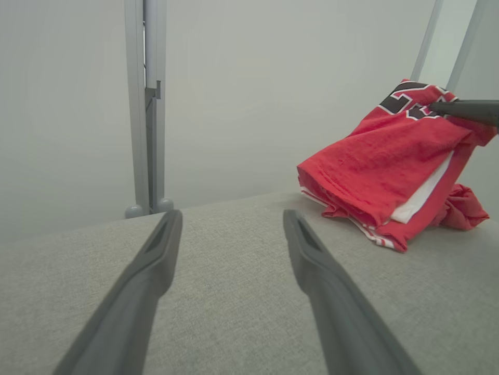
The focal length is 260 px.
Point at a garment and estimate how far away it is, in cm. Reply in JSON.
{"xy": [382, 161], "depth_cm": 31.2}
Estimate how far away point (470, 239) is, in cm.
33.9
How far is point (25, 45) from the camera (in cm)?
36.1
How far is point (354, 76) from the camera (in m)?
0.81
